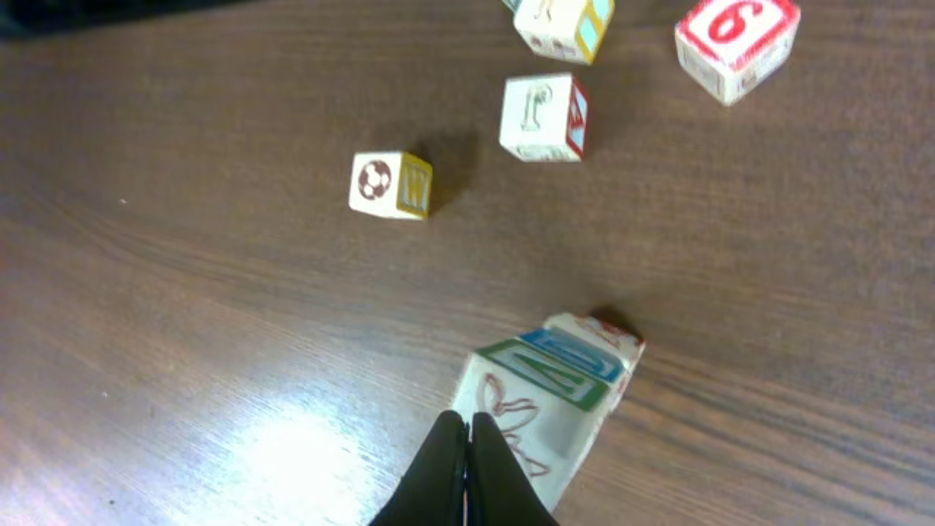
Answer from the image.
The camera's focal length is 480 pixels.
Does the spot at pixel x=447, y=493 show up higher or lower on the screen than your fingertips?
Lower.

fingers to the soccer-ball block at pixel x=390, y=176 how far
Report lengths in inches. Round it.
7 inches.

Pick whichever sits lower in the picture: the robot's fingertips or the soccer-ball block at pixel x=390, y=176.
The robot's fingertips.

